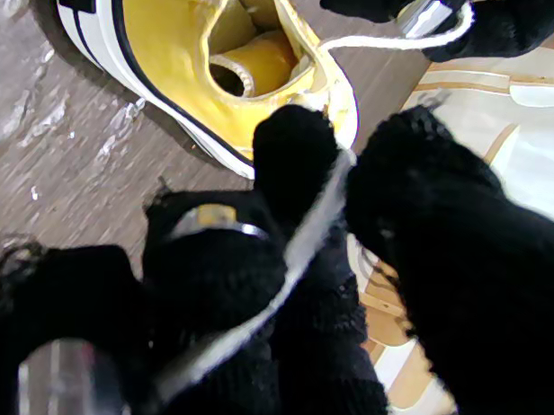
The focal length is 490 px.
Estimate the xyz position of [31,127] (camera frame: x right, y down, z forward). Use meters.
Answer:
(-0.095, -0.031, 0.174)

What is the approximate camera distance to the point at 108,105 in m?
0.211

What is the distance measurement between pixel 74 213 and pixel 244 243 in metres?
0.172

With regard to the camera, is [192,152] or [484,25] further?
[192,152]

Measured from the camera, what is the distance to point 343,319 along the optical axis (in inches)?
4.24

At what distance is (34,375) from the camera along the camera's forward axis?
5.8 cm

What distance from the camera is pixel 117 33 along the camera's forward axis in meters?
0.154

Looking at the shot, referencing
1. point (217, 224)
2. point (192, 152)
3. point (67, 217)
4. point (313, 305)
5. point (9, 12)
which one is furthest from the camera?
point (192, 152)

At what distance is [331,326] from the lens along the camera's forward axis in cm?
10.5

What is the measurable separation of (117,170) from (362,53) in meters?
0.287

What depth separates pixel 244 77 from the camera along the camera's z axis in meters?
0.192

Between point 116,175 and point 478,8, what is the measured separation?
16.7 cm

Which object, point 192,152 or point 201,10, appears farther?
point 192,152

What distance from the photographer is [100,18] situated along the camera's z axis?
0.503 ft

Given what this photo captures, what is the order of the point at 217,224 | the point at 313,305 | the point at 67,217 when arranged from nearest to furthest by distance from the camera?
the point at 217,224 → the point at 313,305 → the point at 67,217

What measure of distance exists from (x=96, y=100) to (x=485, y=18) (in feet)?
0.505

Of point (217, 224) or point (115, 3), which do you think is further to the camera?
point (115, 3)

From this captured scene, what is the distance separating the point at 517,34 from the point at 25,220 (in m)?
0.203

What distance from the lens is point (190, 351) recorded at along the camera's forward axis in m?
0.074

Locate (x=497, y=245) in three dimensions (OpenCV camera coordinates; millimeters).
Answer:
(27, 5, 72)

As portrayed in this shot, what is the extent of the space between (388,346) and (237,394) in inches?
15.22

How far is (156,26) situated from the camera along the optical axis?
148 millimetres

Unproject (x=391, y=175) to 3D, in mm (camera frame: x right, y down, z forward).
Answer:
(17, -5, 84)
